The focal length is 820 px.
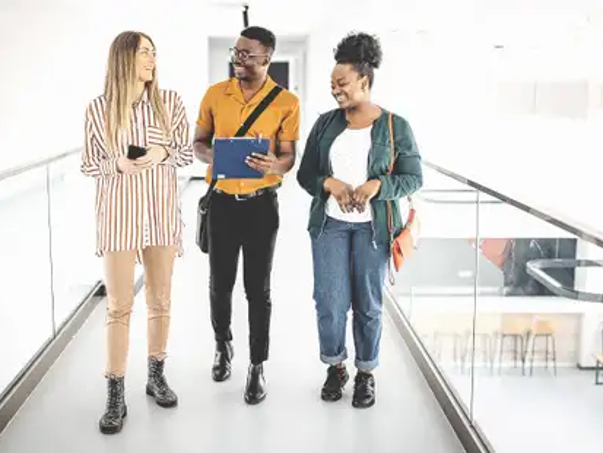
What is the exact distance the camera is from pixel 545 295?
1650cm

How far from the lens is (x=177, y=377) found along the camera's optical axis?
329 cm

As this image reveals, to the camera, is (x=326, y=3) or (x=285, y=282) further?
(x=326, y=3)

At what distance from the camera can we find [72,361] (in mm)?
3473

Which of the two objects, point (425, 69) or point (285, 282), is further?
point (425, 69)

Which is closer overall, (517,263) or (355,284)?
(355,284)

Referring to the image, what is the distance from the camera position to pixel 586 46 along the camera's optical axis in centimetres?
1374

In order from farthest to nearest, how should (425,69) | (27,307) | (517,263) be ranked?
(425,69) > (517,263) > (27,307)

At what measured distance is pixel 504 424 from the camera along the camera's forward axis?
11989 mm

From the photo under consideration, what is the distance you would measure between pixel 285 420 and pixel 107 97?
4.14 feet

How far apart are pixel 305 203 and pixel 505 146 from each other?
9.72 m

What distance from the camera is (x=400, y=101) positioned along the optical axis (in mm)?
15089

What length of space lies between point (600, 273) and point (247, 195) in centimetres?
1035

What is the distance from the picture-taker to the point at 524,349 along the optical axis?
1670 centimetres

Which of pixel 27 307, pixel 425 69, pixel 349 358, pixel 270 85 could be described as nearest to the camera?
pixel 270 85

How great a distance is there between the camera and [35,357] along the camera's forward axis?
3.36 m

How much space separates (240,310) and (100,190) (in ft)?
5.92

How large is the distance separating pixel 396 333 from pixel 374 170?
4.72ft

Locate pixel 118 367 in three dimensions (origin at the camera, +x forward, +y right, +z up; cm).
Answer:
(273, -61, -47)

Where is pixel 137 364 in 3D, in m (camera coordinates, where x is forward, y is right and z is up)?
(3.45, -0.69, -0.59)

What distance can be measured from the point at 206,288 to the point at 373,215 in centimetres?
236

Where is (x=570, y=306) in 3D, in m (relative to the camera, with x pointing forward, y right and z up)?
(16.74, 5.42, -1.61)

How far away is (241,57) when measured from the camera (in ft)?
9.02
